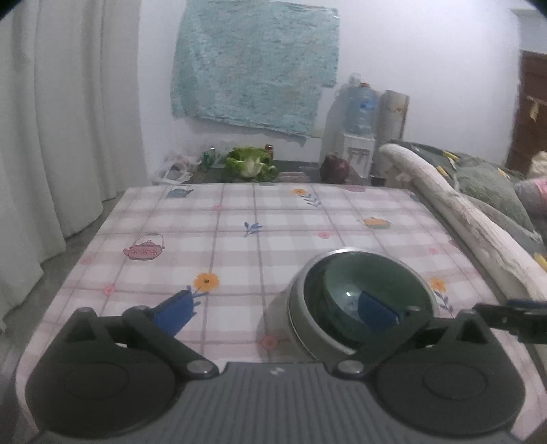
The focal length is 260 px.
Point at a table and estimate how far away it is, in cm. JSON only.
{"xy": [239, 239], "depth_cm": 43.5}
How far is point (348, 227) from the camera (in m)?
0.493
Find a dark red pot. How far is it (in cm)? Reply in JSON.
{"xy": [333, 169], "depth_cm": 76.7}
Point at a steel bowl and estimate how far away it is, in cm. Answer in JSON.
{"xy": [297, 307], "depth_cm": 24.9}
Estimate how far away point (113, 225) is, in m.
0.447
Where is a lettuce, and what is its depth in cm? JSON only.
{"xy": [249, 166], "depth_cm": 75.8}
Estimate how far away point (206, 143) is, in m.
2.095
